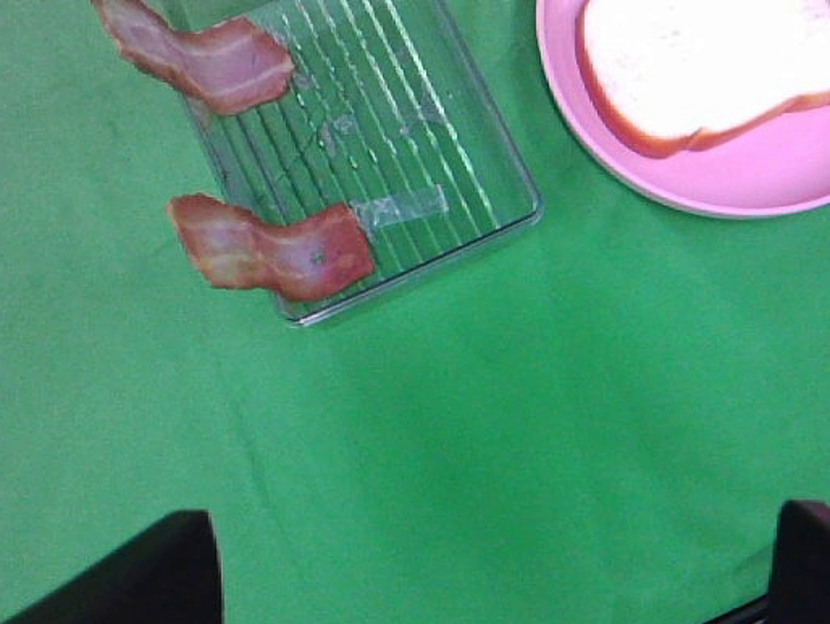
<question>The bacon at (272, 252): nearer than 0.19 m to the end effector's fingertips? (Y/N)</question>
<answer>N</answer>
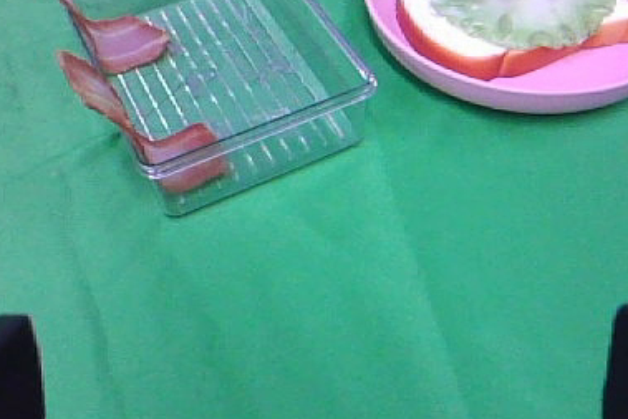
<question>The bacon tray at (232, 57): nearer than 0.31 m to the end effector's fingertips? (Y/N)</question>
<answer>N</answer>
